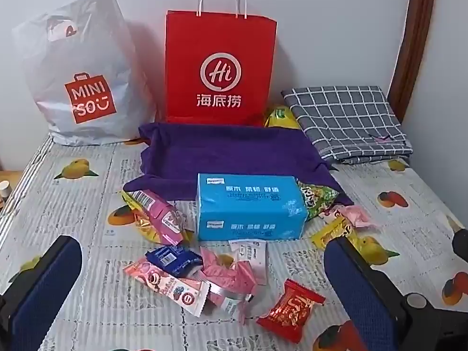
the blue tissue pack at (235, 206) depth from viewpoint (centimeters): 38
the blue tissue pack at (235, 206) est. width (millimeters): 94
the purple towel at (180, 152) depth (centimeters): 59
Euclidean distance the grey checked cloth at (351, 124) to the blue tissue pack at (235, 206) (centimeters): 46
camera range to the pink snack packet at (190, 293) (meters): 0.28
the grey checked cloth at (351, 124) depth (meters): 0.67
